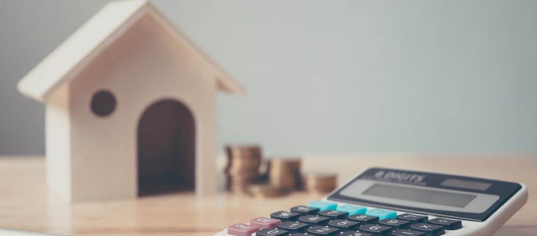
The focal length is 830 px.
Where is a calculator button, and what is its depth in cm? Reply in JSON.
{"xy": [447, 223], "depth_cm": 35.3}
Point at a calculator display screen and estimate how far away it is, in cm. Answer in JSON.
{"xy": [420, 195], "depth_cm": 40.9}
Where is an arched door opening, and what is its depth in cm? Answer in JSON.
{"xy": [166, 148], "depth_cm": 68.5}
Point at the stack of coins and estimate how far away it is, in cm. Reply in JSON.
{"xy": [242, 166], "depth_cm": 59.6}
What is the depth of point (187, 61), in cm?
56.3
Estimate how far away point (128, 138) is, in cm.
54.7
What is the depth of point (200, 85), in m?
0.569
